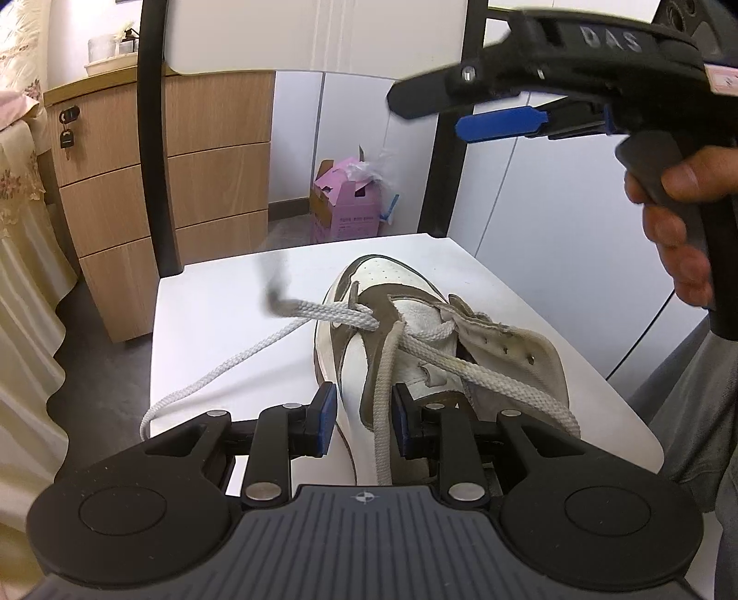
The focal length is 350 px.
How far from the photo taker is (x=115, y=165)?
1.399ft

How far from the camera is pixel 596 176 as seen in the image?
1.353 feet

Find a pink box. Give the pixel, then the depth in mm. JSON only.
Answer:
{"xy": [345, 202], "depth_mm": 802}

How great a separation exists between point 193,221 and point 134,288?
18.6 centimetres

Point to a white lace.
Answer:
(385,406)

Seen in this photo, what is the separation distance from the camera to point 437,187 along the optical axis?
0.40m

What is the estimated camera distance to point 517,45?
0.286ft

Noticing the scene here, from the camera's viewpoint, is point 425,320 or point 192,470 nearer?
point 192,470

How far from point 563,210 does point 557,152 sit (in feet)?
0.32

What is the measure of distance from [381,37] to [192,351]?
328 millimetres

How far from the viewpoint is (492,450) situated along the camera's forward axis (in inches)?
3.42

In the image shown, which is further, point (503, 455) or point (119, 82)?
point (119, 82)

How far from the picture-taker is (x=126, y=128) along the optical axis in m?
0.40

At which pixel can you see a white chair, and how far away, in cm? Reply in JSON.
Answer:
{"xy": [222, 323], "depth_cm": 26.5}

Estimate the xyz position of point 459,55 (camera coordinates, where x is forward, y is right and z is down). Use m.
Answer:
(0.294, 0.105, -0.278)

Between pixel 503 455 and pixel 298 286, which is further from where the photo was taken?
pixel 298 286

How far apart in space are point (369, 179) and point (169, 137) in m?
0.48

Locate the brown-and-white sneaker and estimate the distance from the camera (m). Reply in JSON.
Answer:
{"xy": [396, 332], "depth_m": 0.157}

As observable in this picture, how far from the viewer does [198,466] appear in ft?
0.21

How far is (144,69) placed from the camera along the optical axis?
0.602ft

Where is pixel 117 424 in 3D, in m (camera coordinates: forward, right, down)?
(0.540, -0.497, 0.233)
